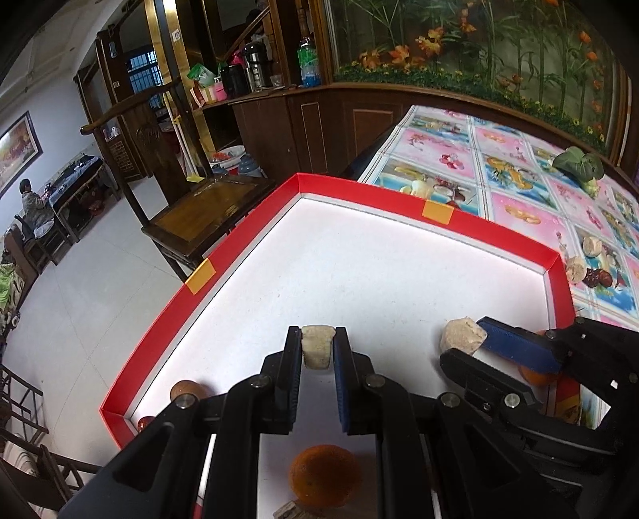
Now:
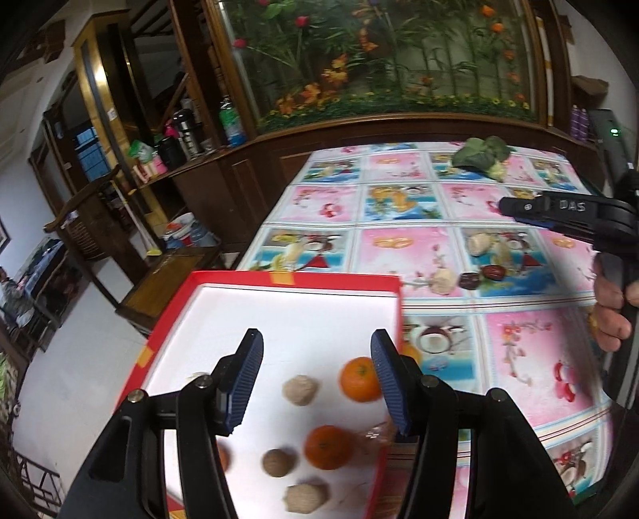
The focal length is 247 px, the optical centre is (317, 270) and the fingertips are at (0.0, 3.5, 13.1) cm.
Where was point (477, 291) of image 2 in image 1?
[593, 290]
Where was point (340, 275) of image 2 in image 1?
[504, 230]
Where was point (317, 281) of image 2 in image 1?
[476, 229]
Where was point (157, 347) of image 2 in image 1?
[224, 265]
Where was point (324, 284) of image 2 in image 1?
[483, 236]
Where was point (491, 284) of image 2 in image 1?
[601, 288]
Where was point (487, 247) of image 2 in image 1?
[598, 252]
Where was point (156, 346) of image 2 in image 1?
[223, 265]
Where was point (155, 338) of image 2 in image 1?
[223, 253]
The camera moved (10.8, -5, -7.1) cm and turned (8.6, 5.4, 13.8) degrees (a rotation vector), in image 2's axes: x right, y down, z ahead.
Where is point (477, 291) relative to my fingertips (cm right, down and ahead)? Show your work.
Match in image 1: (593, 290)
Lens distortion: too large to triangulate
Estimated depth: about 23.3 cm
Right of the camera: about 17.9 cm
Down from the camera: about 2.3 cm
Offset = (right, down, depth) - fingertips = (17.9, 2.3, 23.3) - (0.0, 3.5, 13.1) = (17.9, -1.2, 10.2) cm
Between the fingers? no
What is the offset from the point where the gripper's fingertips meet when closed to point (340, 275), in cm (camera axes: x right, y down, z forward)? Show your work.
Match in image 1: (504, 230)
Lens distortion: too large to triangulate
Estimated depth: about 24.4 cm
Right of the camera = (x - centre x) * depth / focal length = (340 - 317) * 24.4 / 247 = 2.3 cm
Down from the camera = (y - centre y) * depth / focal length = (275 - 270) * 24.4 / 247 = 0.5 cm
Offset = (right, down, depth) - fingertips = (2.3, 0.5, 24.4) - (0.0, 3.5, 13.1) = (2.3, -3.0, 11.3) cm
Between the fingers? no
